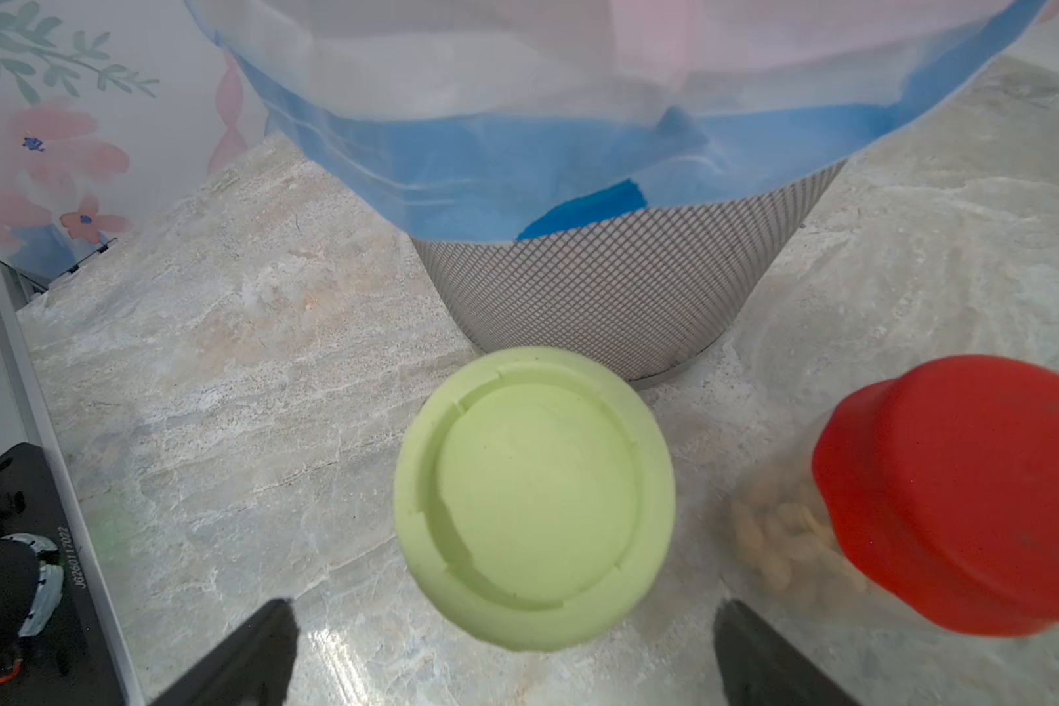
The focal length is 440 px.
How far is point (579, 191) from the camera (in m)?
0.096
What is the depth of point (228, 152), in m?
0.462
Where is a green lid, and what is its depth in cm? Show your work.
Position in the image: (535, 471)
Edges: (394, 498), (674, 498)
Size in pixels = 674 - 394 = 280 px
Physical size ≈ 7.9 cm
Depth = focal length * physical size / size in pixels = 440 * 7.9 / 280 = 12.4 cm
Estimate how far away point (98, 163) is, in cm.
40.0
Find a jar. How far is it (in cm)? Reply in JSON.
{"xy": [964, 504], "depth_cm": 11.4}
